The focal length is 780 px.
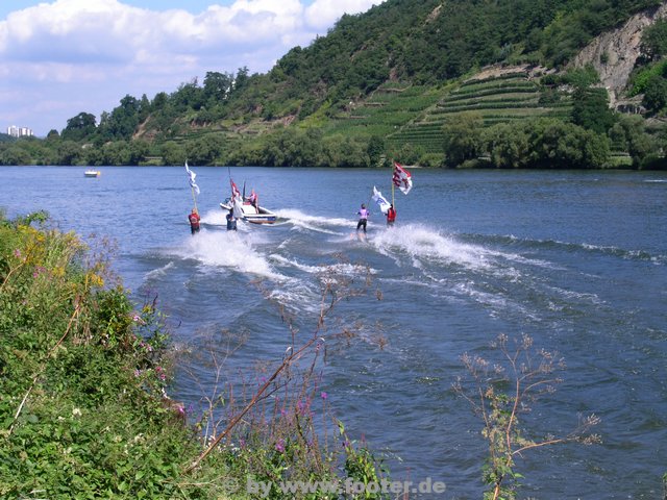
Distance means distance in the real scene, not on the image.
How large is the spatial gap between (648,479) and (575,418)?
225 centimetres

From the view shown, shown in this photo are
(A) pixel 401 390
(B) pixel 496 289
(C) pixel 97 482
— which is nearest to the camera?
(C) pixel 97 482

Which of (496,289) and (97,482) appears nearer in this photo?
(97,482)

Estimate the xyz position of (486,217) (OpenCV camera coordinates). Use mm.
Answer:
(9212, -1981, 46781)

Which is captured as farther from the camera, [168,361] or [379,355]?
[379,355]

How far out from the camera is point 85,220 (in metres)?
49.7

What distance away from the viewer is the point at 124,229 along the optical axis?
44156 millimetres

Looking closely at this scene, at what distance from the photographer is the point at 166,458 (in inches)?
292

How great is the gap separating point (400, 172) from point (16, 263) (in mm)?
26294

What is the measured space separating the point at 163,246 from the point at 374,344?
21528 mm

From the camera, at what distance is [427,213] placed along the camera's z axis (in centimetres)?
5156

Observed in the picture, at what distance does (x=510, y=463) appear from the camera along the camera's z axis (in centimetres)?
719

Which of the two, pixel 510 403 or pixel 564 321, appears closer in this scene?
pixel 510 403

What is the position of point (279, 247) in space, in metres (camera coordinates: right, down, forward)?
(-2.40, -0.12, 34.72)

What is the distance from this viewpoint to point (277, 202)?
209 feet

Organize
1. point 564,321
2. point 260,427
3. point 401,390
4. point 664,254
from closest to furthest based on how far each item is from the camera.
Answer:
1. point 260,427
2. point 401,390
3. point 564,321
4. point 664,254

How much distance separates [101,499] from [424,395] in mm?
8218

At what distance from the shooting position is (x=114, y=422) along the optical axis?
315 inches

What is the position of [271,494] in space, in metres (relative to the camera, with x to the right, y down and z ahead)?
(-0.59, 2.33, 7.38)

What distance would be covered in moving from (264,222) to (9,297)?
34.5m

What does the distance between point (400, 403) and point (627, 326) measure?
7.90 metres

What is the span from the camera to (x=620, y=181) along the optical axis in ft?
226

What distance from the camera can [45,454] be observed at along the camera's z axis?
6.71m
